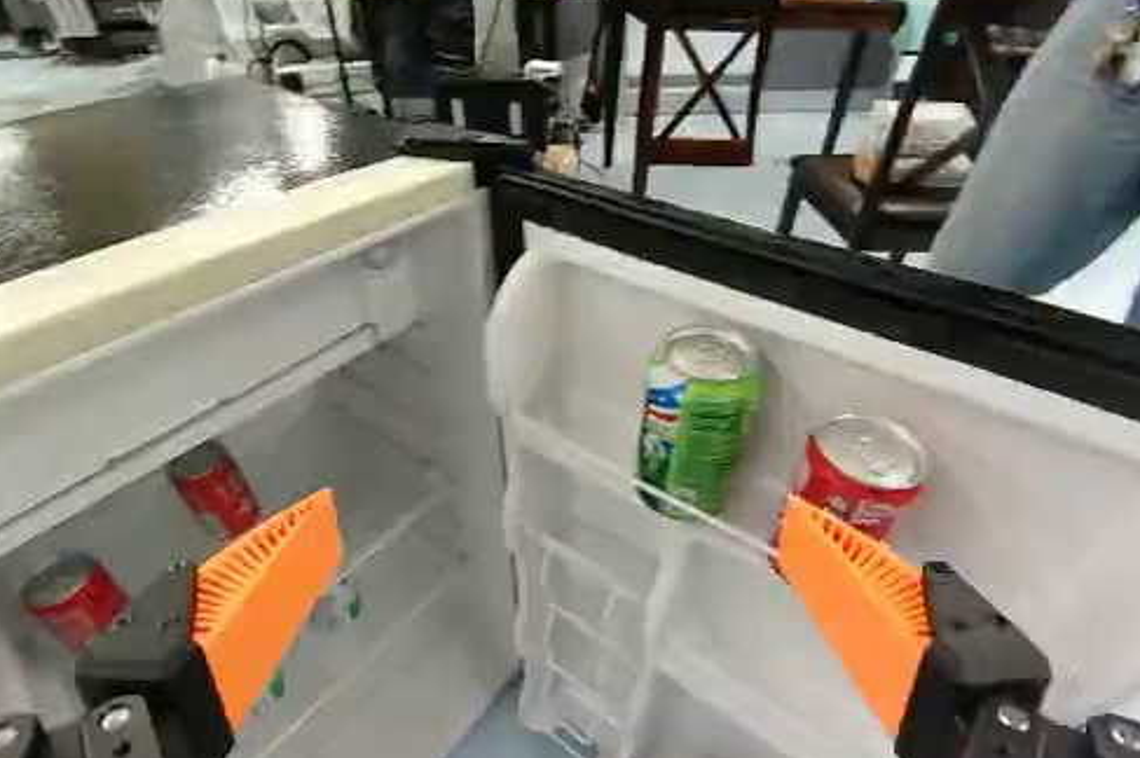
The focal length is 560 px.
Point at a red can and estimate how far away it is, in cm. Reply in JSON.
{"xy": [207, 476], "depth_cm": 55.8}
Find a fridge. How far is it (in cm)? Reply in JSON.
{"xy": [406, 335], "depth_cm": 55.8}
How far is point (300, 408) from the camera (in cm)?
77.7
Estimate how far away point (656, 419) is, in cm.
31.9
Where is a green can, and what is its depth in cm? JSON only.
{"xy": [701, 370], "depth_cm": 29.8}
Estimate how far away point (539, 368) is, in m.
0.42
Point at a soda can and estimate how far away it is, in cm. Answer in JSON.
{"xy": [867, 464], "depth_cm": 28.6}
